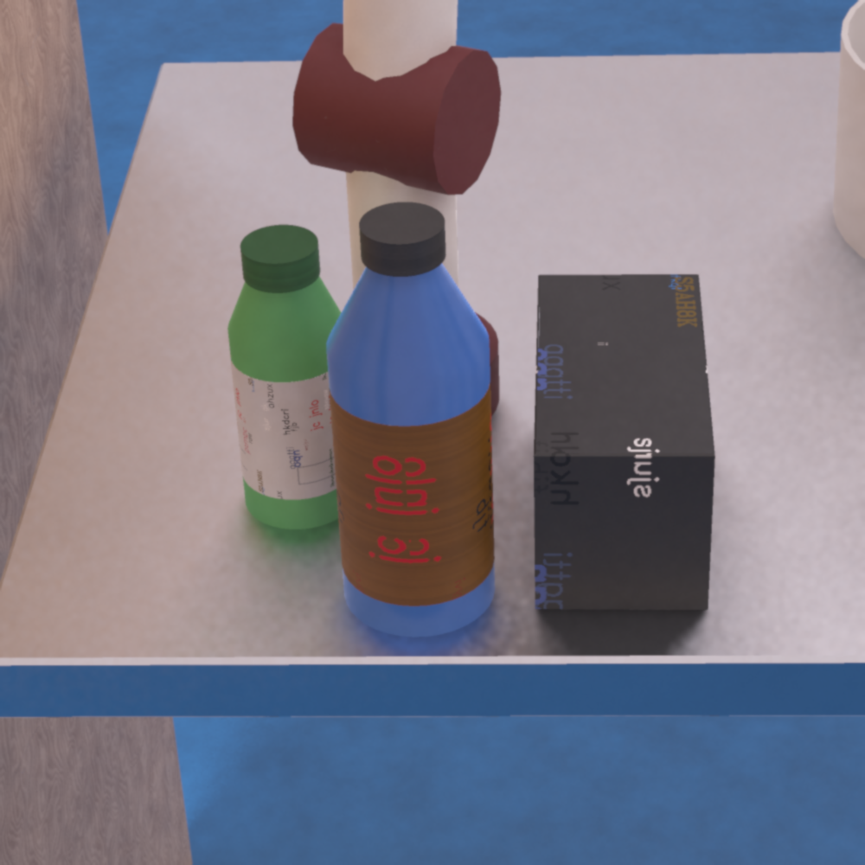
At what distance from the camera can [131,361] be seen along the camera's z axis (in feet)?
3.313

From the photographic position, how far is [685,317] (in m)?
0.886

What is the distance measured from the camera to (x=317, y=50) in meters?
0.879

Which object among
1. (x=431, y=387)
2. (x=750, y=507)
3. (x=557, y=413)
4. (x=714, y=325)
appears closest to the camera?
(x=431, y=387)

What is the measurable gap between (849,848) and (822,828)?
2.8 centimetres

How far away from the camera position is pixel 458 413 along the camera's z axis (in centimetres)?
79.2

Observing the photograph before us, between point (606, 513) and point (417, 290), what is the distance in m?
0.117

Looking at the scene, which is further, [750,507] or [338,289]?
[338,289]

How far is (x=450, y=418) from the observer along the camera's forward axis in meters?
0.791

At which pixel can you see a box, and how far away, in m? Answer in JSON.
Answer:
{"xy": [622, 444], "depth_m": 0.815}

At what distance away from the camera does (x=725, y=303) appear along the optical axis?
1033 mm

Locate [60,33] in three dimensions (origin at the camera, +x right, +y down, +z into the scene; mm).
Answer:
(-204, -218, 1217)

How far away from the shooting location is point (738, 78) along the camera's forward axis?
1.226 m

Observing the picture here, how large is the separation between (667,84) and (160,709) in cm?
53.0

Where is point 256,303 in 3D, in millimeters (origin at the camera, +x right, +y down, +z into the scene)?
(-67, -50, 853)

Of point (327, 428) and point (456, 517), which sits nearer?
point (456, 517)

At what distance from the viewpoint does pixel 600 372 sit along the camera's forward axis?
33.67 inches

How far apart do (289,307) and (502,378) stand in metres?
0.163
